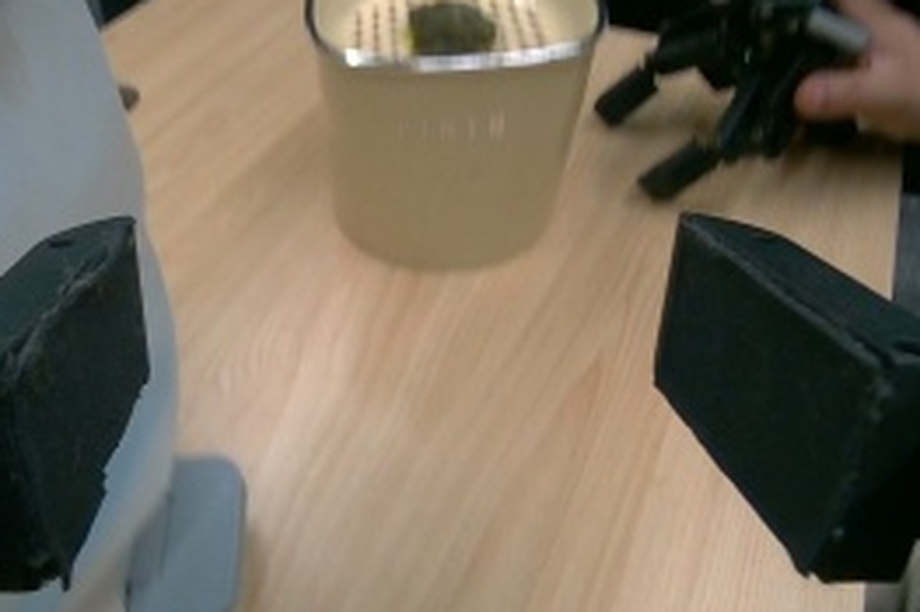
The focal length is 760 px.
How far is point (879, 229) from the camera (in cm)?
43.2
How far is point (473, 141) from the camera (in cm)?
35.7
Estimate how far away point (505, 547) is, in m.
0.309
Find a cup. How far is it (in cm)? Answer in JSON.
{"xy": [453, 15], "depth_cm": 39.6}
